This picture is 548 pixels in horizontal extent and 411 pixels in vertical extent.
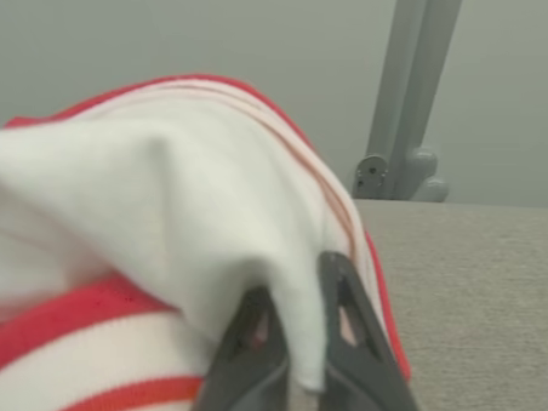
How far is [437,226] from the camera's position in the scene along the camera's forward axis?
1.114 ft

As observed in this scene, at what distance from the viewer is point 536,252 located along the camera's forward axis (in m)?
0.324

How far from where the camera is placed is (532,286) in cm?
29.4

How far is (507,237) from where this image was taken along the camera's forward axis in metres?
0.337

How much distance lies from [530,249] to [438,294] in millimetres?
81

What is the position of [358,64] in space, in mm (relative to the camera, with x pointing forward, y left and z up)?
(622, -88, 145)

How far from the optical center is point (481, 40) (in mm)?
626

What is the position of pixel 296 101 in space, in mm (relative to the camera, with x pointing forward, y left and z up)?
(636, -24, 110)

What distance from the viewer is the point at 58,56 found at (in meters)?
0.591

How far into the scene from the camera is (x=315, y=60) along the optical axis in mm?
615

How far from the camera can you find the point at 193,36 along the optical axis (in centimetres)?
59.2

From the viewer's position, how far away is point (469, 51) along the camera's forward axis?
0.632 meters

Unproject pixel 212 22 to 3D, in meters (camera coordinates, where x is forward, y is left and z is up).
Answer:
(0.585, 0.059, 0.177)
